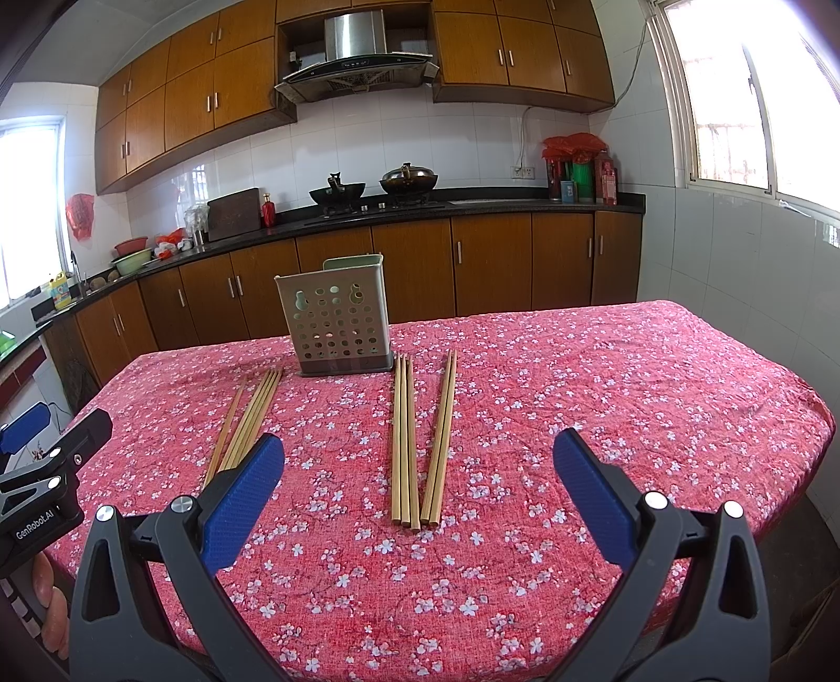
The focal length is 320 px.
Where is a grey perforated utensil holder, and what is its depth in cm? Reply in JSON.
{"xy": [336, 313], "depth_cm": 37.5}
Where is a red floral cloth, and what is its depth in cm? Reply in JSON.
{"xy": [345, 595], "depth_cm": 15.5}
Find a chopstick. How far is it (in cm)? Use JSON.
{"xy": [234, 403], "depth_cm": 35.5}
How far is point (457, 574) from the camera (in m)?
0.167
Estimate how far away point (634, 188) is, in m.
1.439
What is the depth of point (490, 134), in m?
1.708
